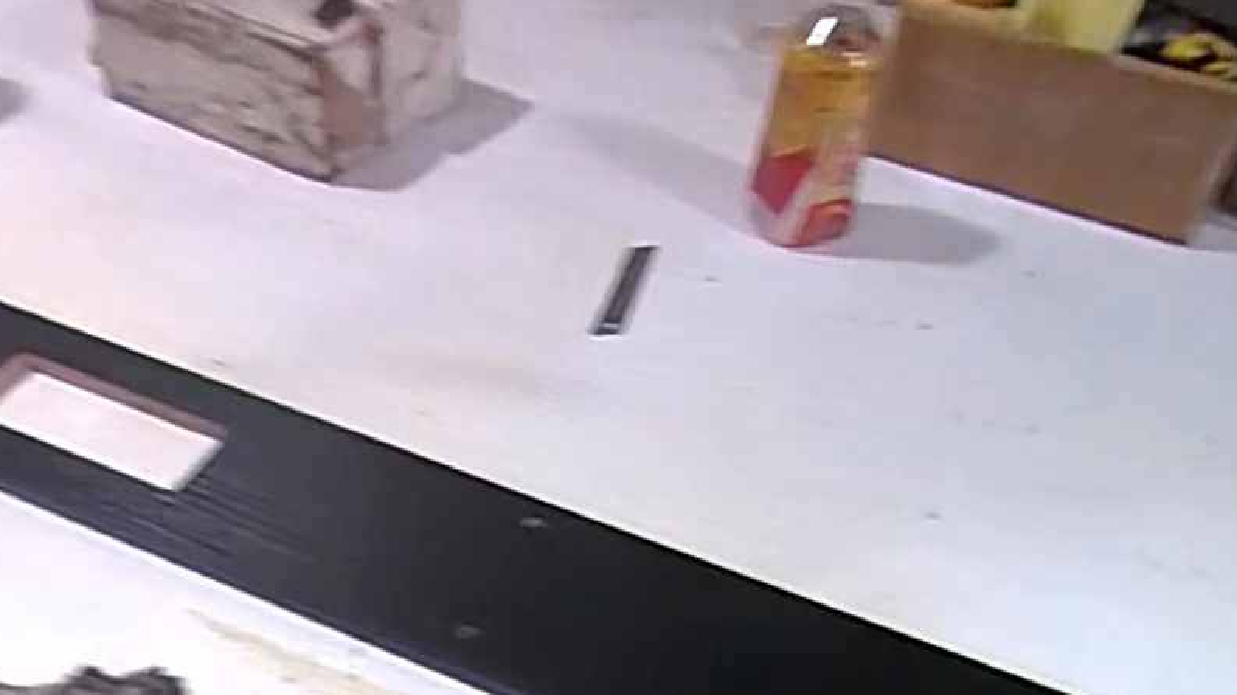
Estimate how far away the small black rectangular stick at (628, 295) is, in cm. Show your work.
Edge pixels: (647, 243), (605, 337)
Real size ≈ 6.3 cm
Size in pixels = √((647 − 605)² + (337 − 243)²) = 103 px
Focal length ≈ 1140 px
Depth = focal length × real size / size in pixels = 1140 × 6.3 / 103 = 69.7 cm
